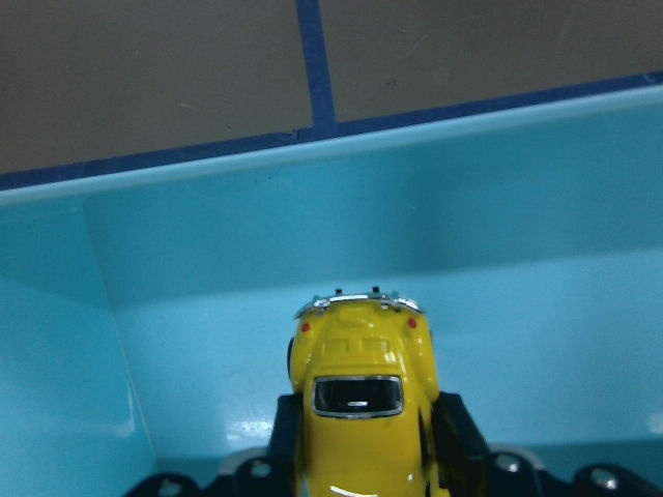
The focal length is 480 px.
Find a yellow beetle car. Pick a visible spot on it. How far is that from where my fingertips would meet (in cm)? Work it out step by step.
Where the fingertips would meet: at (370, 425), depth ≈ 16.0 cm
Yellow beetle car: at (359, 351), depth ≈ 14.0 cm
Ahead = object depth - fingertip depth = 14.0 - 16.0 = -2.0 cm
Right of the fingertips ≈ -0.4 cm
Down from the fingertips ≈ -2.9 cm
Straight-line distance = sqrt(ahead^2 + right^2 + down^2) = sqrt((-2.0)^2 + (-0.4)^2 + (-2.9)^2) = 3.5 cm
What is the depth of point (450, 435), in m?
0.13
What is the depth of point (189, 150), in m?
0.23
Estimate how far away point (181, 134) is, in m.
0.23
